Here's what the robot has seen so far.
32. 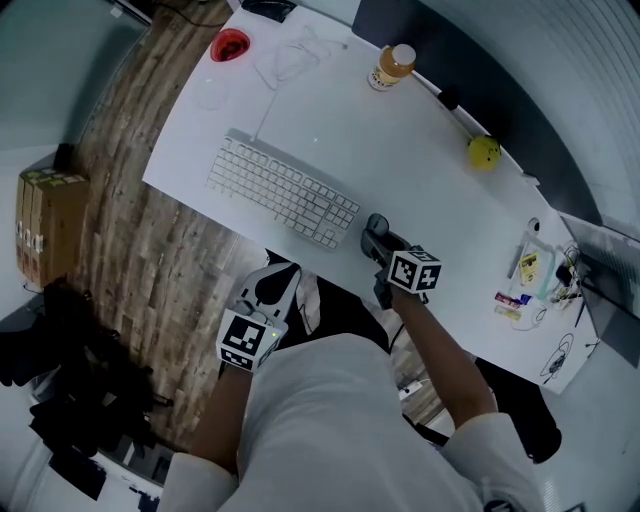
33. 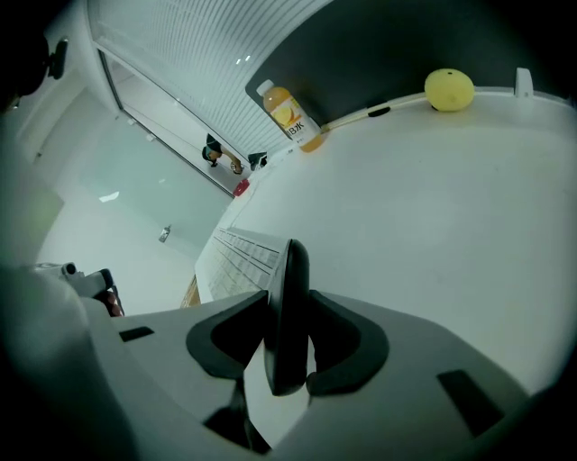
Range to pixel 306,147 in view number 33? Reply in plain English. Seen from the camera, pixel 306,147 in view number 33 lies at a depth of 31.4 centimetres.
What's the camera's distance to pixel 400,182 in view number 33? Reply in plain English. Pixel 400,182 in view number 33 has a depth from the camera of 12.9 centimetres.
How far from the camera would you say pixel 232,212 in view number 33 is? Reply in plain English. Seen from the camera, pixel 232,212 in view number 33 lies at a depth of 50.9 centimetres.
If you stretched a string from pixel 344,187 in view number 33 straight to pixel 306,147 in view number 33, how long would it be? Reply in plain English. The 3D distance between pixel 344,187 in view number 33 and pixel 306,147 in view number 33 comes to 19.8 centimetres.
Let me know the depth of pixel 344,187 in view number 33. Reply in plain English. Pixel 344,187 in view number 33 sits 18.5 centimetres from the camera.
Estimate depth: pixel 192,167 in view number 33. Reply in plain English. The z-distance from the camera to pixel 192,167 in view number 33 is 120.0 centimetres.
